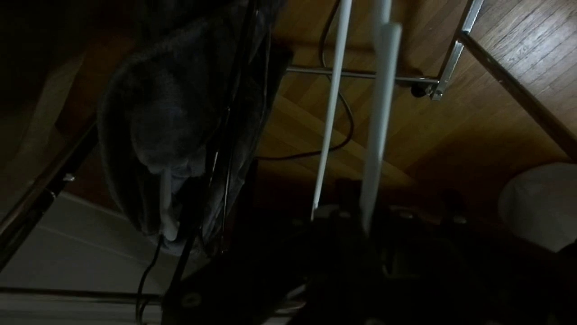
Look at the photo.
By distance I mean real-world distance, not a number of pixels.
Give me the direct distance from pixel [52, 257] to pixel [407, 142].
133.7 centimetres

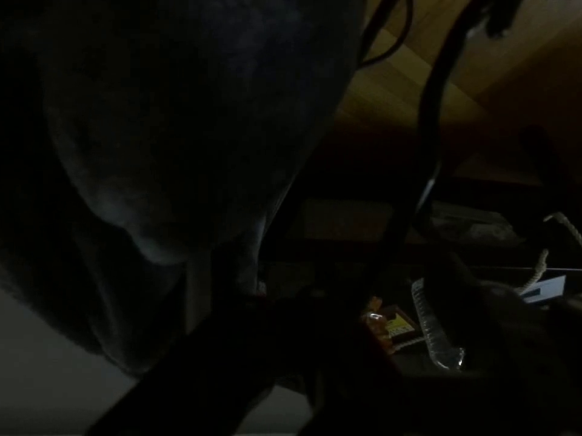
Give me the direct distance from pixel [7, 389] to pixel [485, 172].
132.5 centimetres

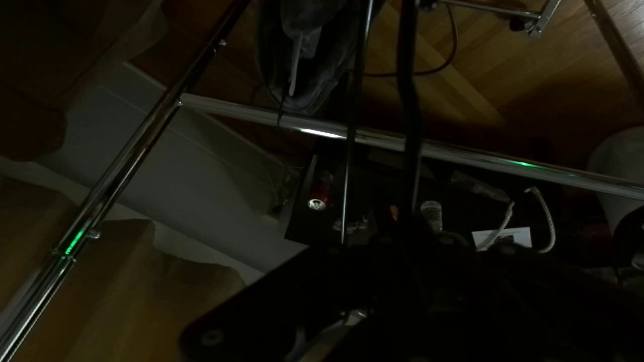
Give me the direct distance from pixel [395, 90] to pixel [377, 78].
8.3 centimetres

